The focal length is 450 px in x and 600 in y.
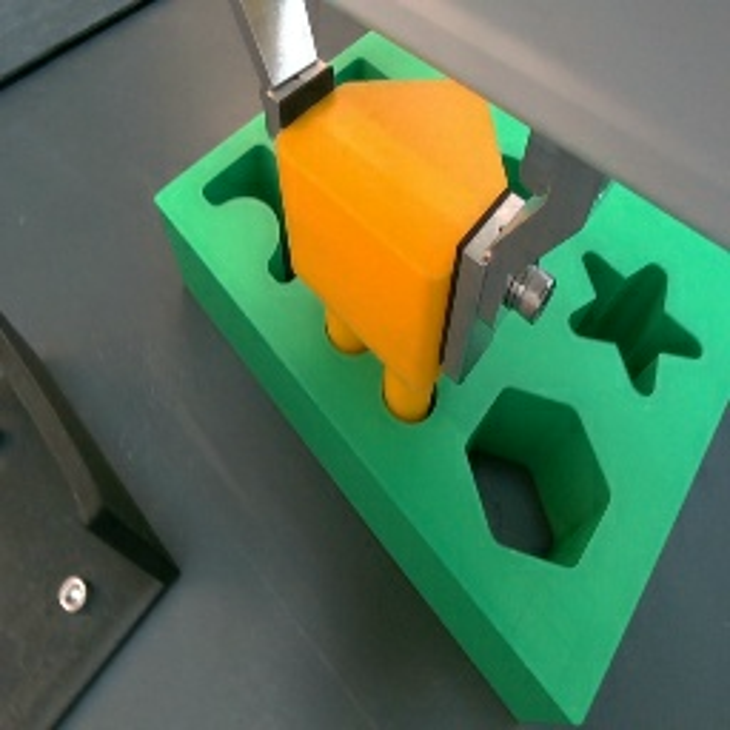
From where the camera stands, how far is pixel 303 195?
0.14 meters

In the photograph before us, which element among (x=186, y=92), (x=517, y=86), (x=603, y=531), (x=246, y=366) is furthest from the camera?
(x=186, y=92)

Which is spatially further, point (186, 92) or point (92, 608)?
point (186, 92)

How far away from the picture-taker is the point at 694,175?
0.06 meters

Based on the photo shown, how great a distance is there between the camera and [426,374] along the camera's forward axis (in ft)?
0.45

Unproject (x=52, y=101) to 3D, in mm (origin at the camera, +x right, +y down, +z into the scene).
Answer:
(-211, -138, 306)

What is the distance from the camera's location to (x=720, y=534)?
21.1 centimetres

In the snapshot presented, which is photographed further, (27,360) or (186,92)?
(186,92)

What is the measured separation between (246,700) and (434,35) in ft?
0.61

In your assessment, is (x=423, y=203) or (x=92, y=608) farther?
(x=92, y=608)

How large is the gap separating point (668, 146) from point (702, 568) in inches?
8.17

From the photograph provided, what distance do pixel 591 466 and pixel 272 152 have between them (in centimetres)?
18.4

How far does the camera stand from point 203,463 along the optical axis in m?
0.21

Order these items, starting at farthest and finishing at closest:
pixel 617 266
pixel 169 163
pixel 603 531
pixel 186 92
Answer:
pixel 186 92, pixel 169 163, pixel 617 266, pixel 603 531

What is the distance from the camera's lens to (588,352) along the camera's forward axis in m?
0.19

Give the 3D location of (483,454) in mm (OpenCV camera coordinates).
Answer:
(64, 34, 223)

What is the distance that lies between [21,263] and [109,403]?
95 mm

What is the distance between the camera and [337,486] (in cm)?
21.3

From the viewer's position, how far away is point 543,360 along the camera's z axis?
0.609 ft

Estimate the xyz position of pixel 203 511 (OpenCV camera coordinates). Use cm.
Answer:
(-7.1, 5.1, 20.7)

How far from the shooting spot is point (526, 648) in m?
0.14

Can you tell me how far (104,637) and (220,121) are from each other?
245 mm

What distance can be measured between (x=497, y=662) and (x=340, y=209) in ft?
0.44
